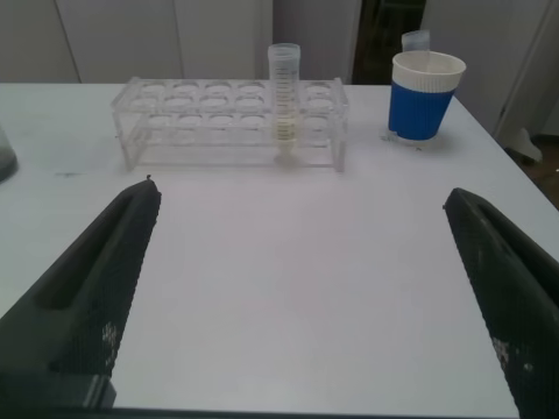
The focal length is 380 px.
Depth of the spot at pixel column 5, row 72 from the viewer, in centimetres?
126.2
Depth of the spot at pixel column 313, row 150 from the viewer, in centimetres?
43.3
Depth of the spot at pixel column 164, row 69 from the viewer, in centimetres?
136.1
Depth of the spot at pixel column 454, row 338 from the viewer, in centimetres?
26.0
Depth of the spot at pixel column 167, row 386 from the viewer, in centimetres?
23.2
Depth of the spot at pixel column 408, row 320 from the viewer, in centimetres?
27.1
